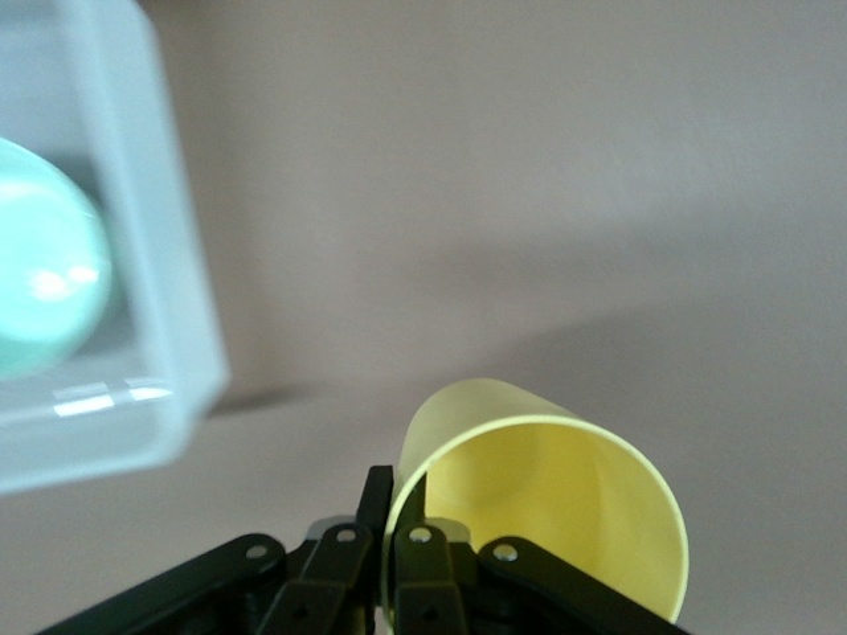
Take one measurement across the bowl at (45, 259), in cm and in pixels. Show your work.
Actual span ≈ 11.1 cm
Edge pixels: (56, 168), (56, 363)
Span in the image = 363 - 168 = 195 px
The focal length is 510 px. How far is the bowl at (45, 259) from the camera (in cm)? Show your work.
Distance from the camera = focal length × actual span / span in the image = 510 × 11.1 / 195 = 29.0 cm
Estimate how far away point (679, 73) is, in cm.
31.3
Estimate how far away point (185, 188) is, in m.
0.295
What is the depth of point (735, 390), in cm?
33.9
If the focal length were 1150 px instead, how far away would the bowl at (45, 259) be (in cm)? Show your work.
Distance from the camera = focal length × actual span / span in the image = 1150 × 11.1 / 195 = 65.5 cm
